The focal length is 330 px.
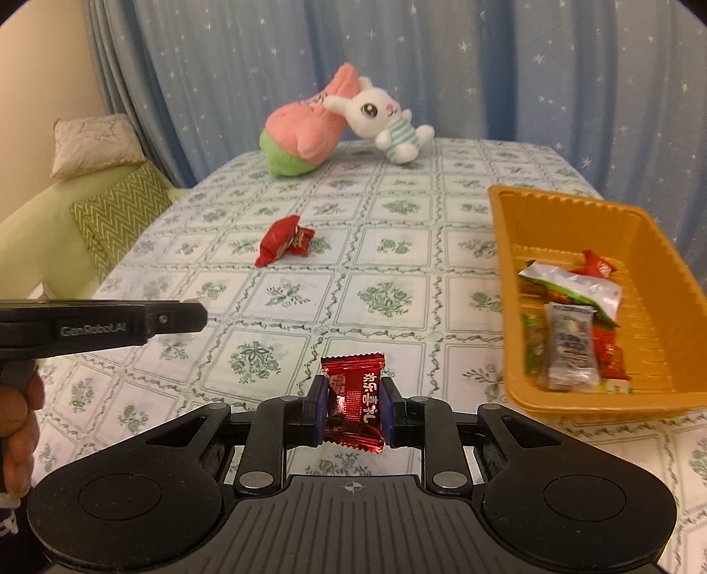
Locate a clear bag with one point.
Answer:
[570, 349]

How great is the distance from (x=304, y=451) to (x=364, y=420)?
110 mm

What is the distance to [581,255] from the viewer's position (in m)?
0.320

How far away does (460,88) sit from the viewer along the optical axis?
1.941 feet

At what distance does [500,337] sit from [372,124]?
0.426 m

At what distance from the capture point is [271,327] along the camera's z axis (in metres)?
0.307

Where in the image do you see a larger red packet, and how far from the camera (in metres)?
(283, 241), 0.363 metres

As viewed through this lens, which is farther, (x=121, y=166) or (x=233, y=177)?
(x=121, y=166)

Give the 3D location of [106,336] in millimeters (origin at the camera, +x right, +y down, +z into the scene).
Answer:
(-101, 12, 108)

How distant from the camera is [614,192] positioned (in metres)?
0.621

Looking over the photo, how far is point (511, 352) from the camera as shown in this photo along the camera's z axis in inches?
6.89

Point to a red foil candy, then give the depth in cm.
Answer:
[354,400], 13.2 cm

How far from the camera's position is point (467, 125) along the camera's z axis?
64.9cm

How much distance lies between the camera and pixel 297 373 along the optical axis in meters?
0.264

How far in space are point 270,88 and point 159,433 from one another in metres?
1.054

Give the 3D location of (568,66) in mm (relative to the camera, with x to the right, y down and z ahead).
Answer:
(484, -537, 471)

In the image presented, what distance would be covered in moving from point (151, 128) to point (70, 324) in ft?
4.807

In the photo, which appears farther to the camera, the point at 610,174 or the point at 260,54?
the point at 260,54

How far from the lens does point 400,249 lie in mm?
367

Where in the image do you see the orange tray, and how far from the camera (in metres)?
[508,283], 0.217 metres

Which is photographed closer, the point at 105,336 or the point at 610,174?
the point at 105,336
